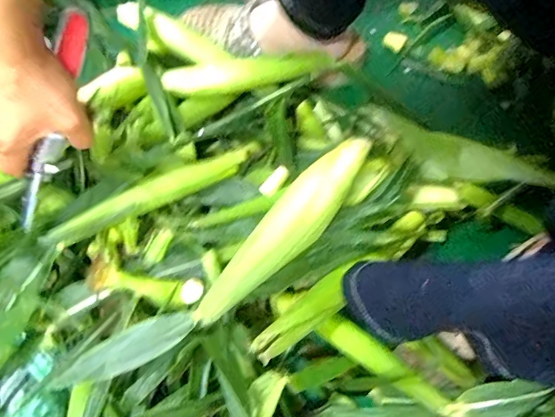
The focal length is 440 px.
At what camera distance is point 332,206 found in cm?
39.9

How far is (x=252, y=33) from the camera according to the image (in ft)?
1.698

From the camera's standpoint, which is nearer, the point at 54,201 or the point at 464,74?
the point at 54,201

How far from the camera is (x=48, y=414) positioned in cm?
41.8

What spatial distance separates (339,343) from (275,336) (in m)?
0.076

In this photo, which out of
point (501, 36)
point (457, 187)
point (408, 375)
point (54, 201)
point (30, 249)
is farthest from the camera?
point (501, 36)

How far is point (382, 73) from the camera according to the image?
0.582m

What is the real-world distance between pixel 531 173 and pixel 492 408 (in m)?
0.233

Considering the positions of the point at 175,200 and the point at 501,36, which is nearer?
the point at 175,200

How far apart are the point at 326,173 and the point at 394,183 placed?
8.5 cm

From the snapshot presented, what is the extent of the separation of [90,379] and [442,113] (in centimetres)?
48.6

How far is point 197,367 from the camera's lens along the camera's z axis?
15.85 inches

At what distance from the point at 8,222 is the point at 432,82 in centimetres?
51.1

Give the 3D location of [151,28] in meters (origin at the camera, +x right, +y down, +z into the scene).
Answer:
(-0.140, -0.200, 0.505)

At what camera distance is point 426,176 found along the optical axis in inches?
18.81

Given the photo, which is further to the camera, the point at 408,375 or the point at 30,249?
the point at 30,249

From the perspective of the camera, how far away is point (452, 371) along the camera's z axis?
14.74 inches

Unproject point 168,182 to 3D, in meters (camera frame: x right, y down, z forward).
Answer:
(-0.105, -0.025, 0.433)

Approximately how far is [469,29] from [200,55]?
356mm

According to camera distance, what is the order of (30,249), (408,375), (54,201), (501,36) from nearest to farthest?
(408,375) → (30,249) → (54,201) → (501,36)

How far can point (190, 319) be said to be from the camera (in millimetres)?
377

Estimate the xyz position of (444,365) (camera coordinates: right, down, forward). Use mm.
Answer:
(146, 137, 381)

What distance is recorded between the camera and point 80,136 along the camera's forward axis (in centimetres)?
36.8
